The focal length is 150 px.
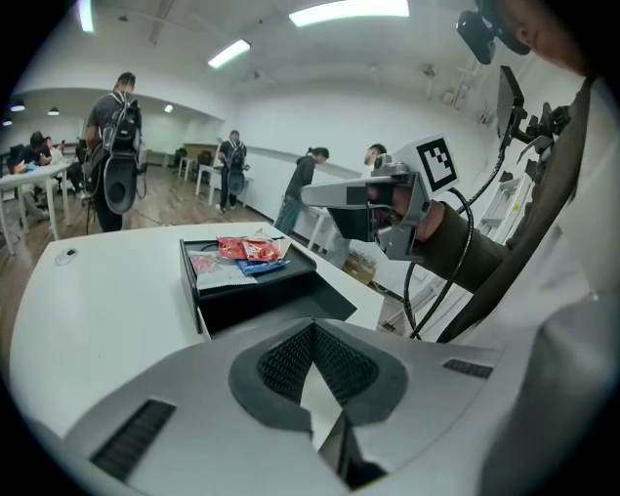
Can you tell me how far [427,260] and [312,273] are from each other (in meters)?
0.248

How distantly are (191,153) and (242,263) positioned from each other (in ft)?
18.658

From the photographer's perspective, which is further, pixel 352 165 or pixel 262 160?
pixel 262 160

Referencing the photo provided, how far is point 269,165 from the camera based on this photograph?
291.0 centimetres

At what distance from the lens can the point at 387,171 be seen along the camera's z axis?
141 millimetres

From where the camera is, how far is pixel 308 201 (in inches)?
6.41

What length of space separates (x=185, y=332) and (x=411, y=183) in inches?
14.69

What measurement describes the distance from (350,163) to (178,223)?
2.784m

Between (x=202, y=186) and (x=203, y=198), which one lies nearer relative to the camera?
(x=203, y=198)

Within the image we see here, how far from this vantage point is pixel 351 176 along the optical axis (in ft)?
7.346

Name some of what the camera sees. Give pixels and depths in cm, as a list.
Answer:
- blue packet [261, 268]: 26.9 cm
- red packet [248, 249]: 28.7 cm

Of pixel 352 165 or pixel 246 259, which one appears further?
pixel 352 165

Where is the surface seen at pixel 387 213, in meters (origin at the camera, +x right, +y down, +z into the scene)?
(0.093, -0.042, 0.164)

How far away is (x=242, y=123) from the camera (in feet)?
9.740

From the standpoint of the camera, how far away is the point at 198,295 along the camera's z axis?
0.170 metres

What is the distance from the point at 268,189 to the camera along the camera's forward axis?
3.054 meters

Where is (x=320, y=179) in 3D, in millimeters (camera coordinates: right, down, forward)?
(190, -1230, 2488)

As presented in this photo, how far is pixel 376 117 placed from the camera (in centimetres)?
177.3
